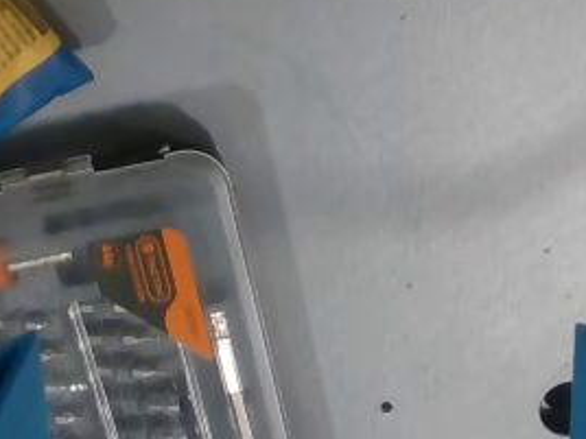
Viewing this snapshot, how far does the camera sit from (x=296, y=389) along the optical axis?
387 millimetres

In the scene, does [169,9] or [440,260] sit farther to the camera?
[440,260]

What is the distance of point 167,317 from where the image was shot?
13.90 inches

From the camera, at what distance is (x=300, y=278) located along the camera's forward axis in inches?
14.79

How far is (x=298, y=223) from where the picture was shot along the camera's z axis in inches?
14.58

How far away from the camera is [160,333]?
355mm

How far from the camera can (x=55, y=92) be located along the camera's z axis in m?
0.337

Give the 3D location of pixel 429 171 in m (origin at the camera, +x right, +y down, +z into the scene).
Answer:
(0.038, -0.013, 0.365)

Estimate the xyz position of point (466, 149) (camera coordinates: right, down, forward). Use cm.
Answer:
(4.7, -1.9, 36.3)

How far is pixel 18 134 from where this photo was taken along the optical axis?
36.1 centimetres

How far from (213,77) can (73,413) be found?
0.329 ft

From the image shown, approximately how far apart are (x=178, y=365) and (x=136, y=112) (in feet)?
0.227

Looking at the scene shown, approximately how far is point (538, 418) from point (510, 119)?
9.3 cm

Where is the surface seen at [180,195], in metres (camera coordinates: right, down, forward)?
(-0.029, -0.006, 0.348)

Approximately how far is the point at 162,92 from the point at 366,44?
2.18 inches

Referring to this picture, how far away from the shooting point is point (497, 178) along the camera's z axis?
1.201 ft

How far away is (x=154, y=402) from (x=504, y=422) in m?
0.106

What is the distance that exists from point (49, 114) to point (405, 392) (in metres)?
0.129

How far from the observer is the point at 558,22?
0.352 metres
